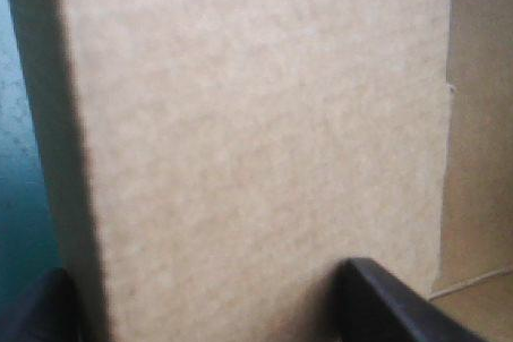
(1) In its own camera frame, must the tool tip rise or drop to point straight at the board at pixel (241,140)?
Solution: up
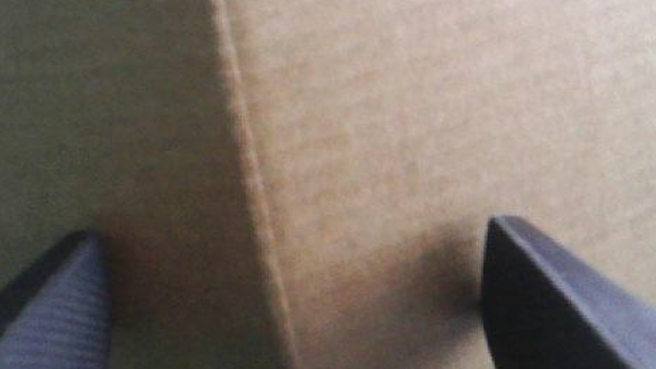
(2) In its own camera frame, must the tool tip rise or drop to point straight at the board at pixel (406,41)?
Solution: up
